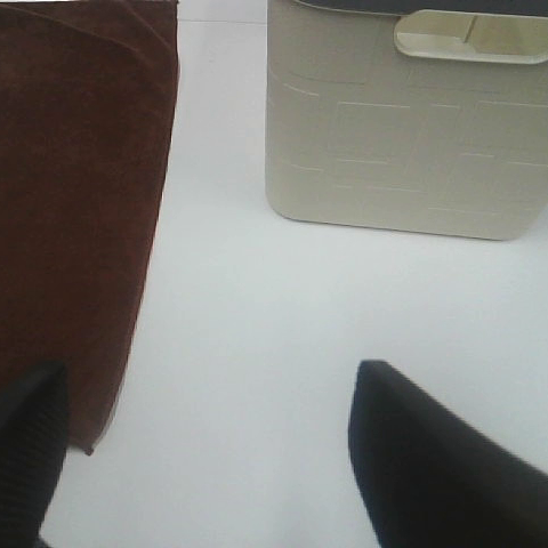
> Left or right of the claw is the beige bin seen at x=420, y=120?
right
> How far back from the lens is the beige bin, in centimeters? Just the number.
36.8
